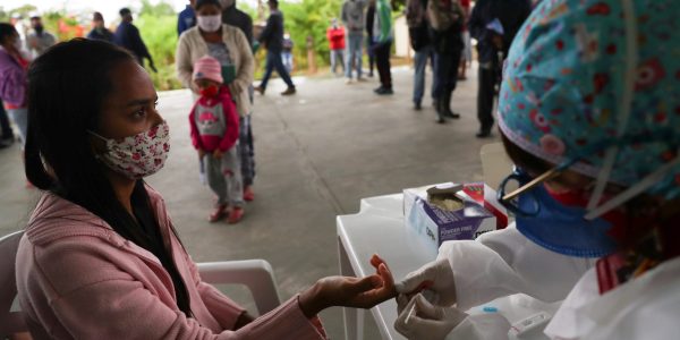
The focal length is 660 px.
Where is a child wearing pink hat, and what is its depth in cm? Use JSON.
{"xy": [218, 139], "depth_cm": 327.9}
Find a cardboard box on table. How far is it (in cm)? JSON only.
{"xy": [456, 219], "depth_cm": 147.1}
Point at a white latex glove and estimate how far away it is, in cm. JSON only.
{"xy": [431, 282], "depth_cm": 131.1}
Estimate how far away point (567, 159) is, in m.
0.95
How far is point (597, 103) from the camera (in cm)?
89.5
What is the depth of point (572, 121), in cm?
91.9
